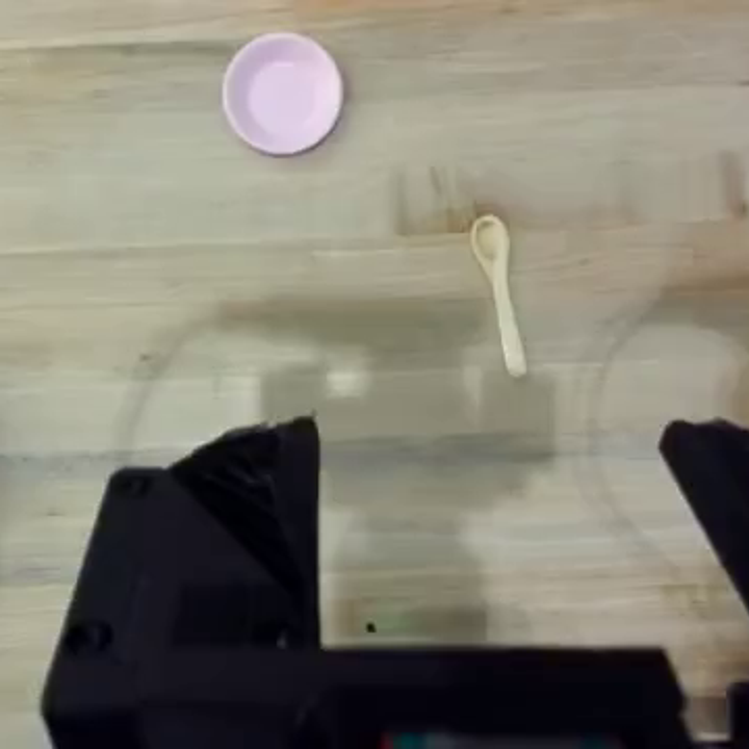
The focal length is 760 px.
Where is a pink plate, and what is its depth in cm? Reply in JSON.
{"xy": [281, 73], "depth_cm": 49.9}
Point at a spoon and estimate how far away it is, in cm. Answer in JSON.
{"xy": [489, 238], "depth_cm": 51.4}
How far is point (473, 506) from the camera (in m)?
0.52
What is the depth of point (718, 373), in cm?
51.6
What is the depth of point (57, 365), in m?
0.52
